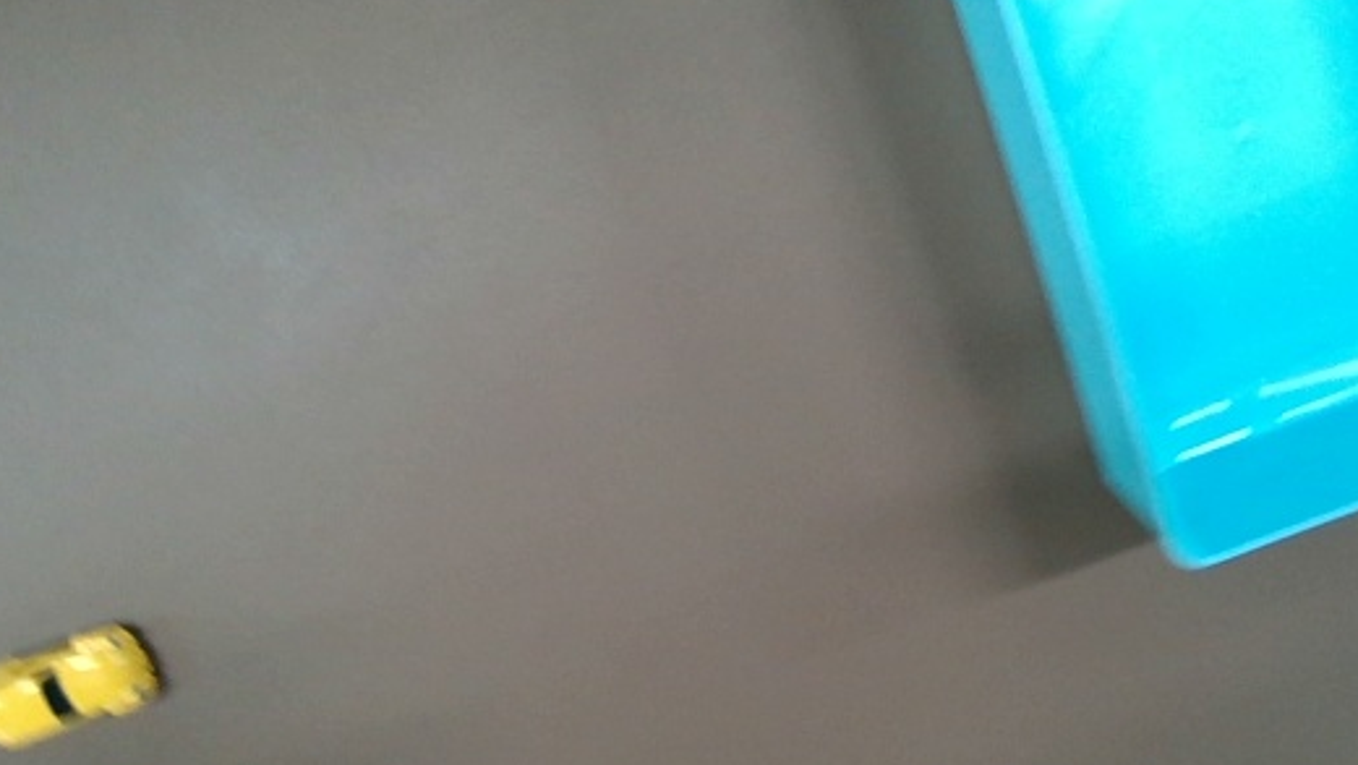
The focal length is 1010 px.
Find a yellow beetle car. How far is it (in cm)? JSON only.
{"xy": [32, 698], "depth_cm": 54.7}
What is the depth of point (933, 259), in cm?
51.4
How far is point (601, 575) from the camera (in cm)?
55.5
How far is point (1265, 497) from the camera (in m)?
0.468
